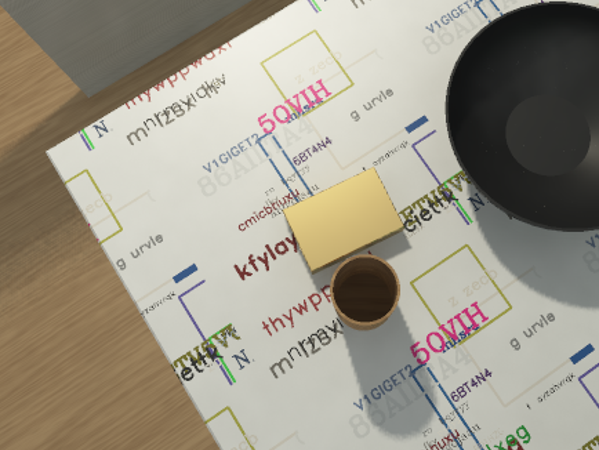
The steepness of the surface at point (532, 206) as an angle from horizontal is 43 degrees.
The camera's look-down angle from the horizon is 79 degrees.
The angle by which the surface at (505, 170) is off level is 34 degrees.
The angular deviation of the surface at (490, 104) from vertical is 55 degrees.
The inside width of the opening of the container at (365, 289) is 4.3 centimetres.
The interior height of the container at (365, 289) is 7.7 centimetres.
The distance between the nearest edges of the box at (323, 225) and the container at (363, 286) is 1.1 centimetres.
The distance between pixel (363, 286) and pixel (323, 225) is 5.5 centimetres.
